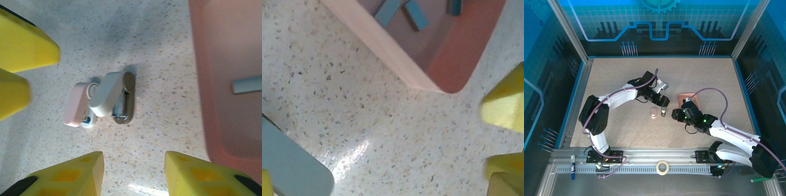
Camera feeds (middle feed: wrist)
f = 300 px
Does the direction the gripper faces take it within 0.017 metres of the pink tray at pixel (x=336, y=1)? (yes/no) No
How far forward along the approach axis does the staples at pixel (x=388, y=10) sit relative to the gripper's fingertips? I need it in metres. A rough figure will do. 0.17 metres from the fingertips.
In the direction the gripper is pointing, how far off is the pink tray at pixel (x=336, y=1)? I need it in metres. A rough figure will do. I'd say 0.13 metres.
